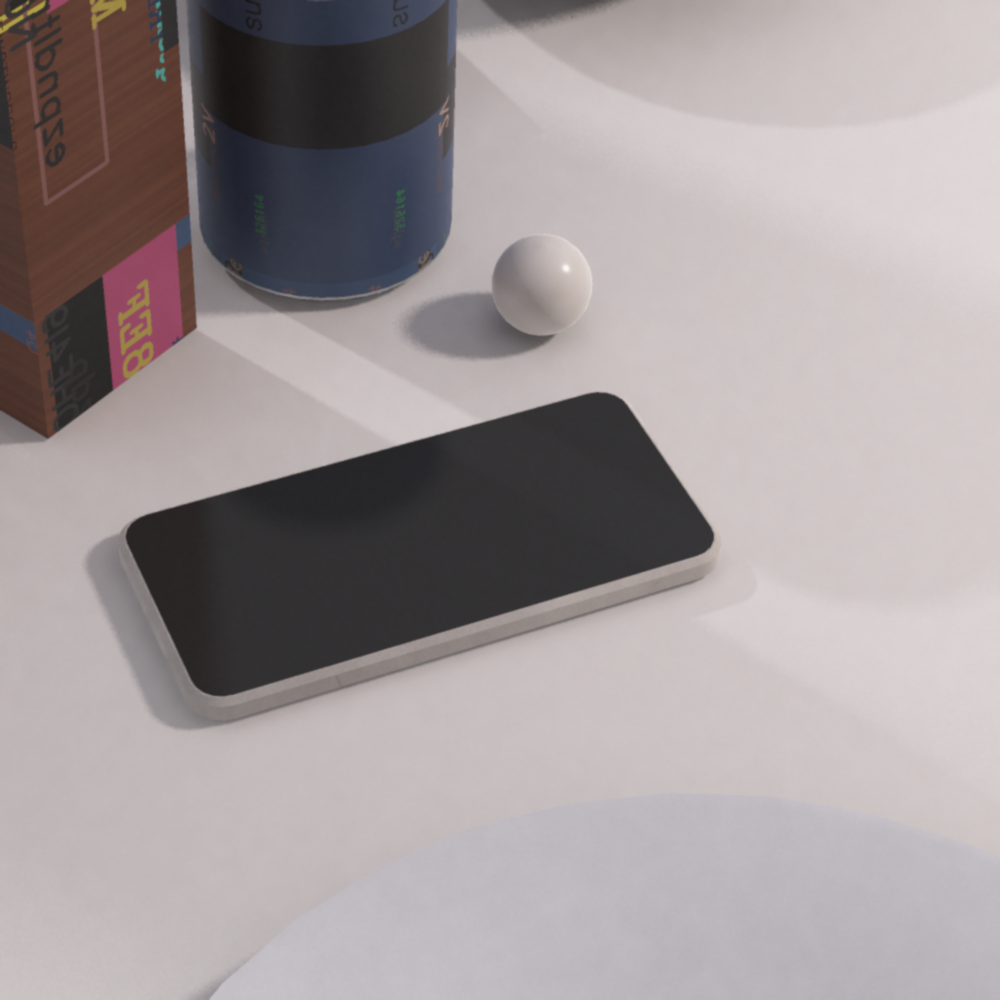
Find the distance between the surface at x=964, y=233 and the camera.
31.3 inches.
Give me the range from the camera to the surface at x=243, y=526.
27.0 inches.
what is distance between the ball at x=541, y=284 and the phone at x=413, y=553
3.8 inches.
Work out how far the surface at x=964, y=233 is from the surface at x=847, y=259.
1.5 inches.
